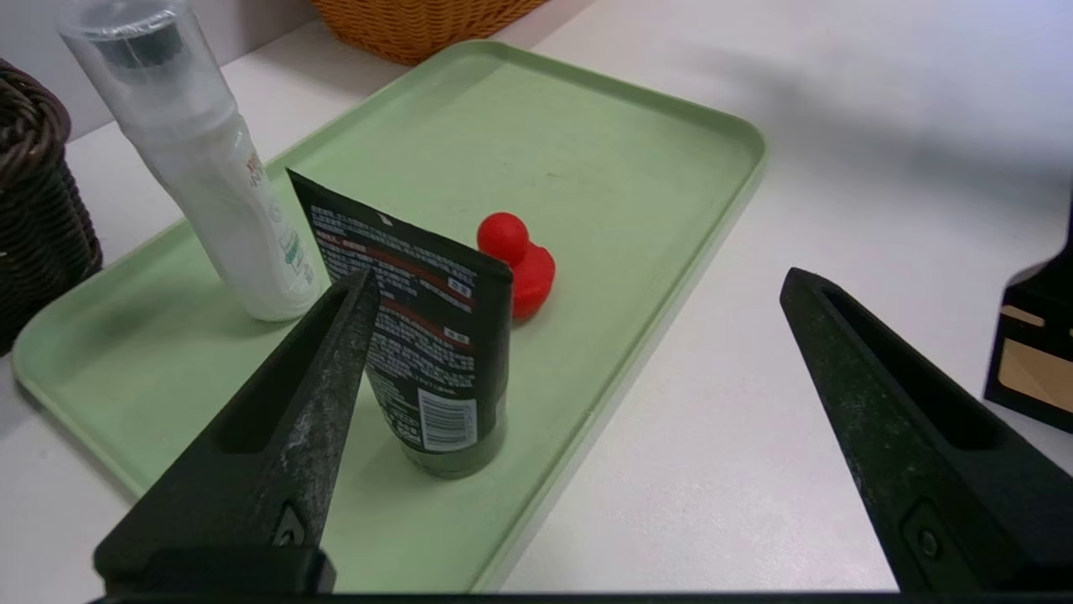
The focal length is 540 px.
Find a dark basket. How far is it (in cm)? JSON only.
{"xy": [50, 246], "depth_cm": 25.9}
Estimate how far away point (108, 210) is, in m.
0.343
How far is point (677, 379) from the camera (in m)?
0.261
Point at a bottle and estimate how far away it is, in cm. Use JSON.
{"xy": [136, 40], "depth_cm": 17.1}
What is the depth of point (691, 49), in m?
0.454
